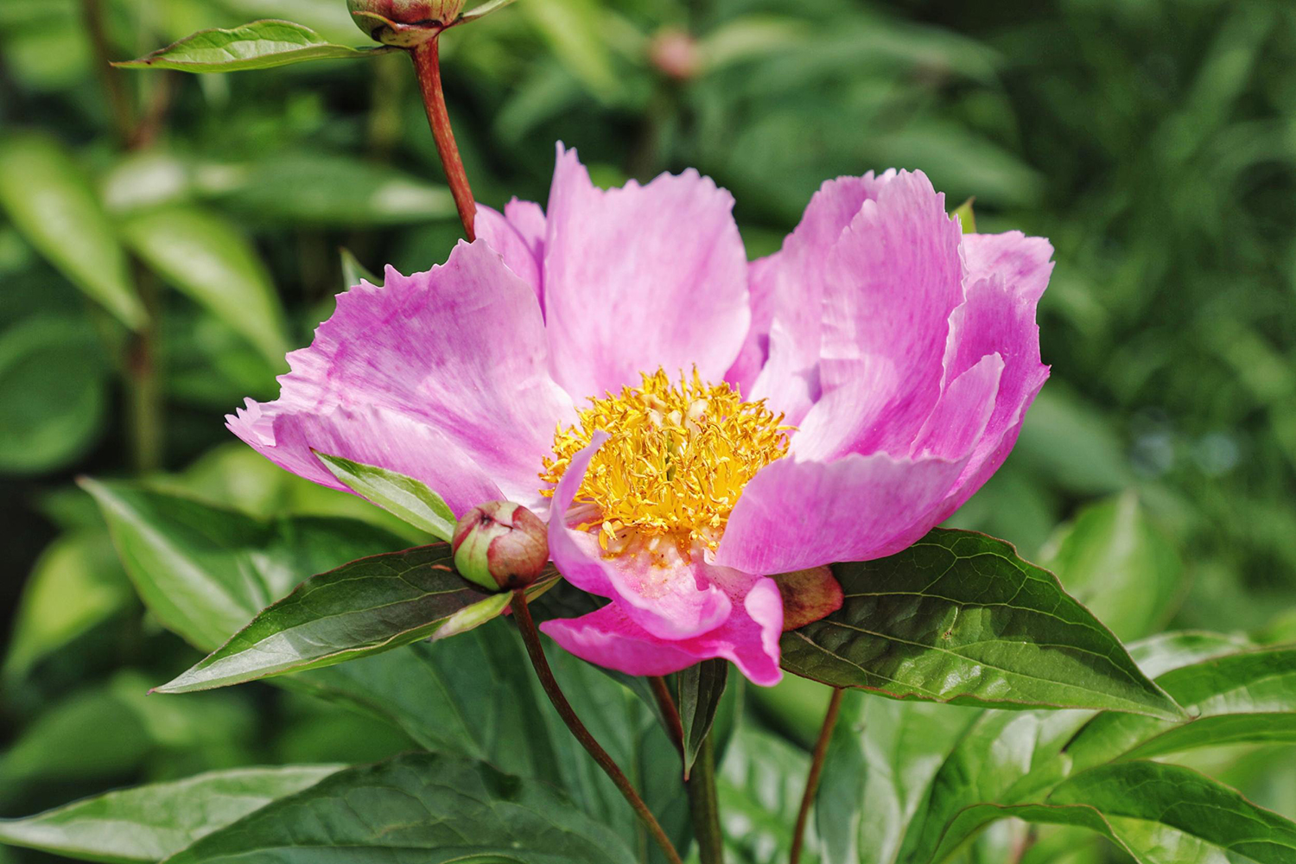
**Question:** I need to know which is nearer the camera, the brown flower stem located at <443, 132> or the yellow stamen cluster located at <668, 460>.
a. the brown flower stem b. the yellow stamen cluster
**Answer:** a. the brown flower stem

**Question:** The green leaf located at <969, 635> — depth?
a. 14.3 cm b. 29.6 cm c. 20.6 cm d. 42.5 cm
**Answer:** c. 20.6 cm

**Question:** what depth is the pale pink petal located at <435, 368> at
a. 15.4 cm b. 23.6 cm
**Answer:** b. 23.6 cm

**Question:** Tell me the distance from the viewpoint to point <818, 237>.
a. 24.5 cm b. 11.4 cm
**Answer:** a. 24.5 cm

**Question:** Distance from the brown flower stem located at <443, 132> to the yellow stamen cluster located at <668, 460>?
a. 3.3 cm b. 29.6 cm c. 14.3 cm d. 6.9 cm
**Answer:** d. 6.9 cm

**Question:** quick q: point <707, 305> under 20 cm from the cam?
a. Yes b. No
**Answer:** b. No

